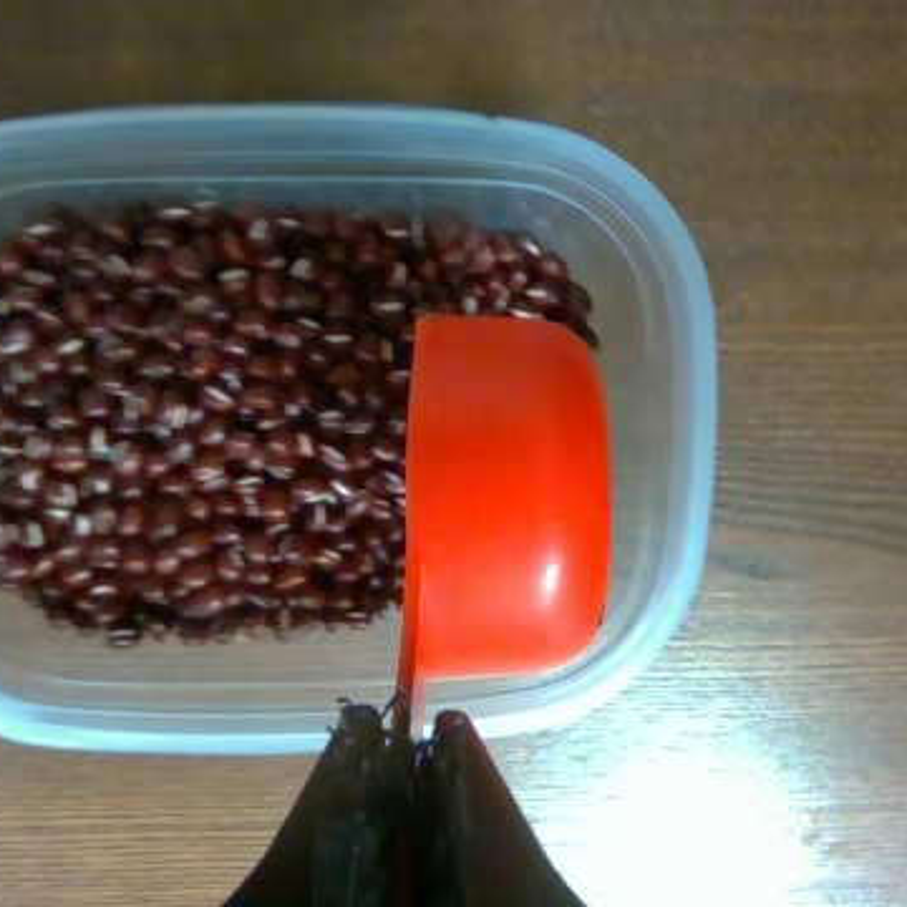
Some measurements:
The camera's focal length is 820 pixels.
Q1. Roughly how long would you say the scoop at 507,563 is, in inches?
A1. 2.2 inches

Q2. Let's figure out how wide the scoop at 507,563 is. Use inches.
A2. 1.2 inches

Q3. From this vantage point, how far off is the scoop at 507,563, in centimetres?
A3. 11.8 centimetres

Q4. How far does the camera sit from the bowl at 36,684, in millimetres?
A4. 160 millimetres

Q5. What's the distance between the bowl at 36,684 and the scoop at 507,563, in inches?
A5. 4.0 inches

